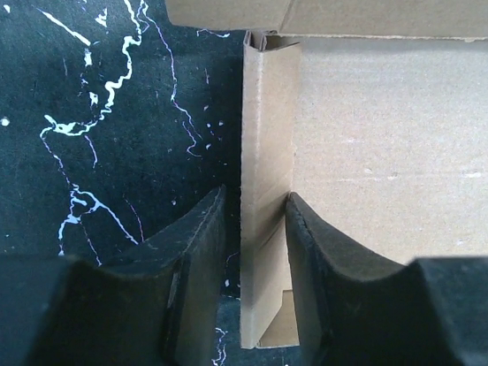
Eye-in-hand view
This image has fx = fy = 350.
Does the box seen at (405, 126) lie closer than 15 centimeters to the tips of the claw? Yes.
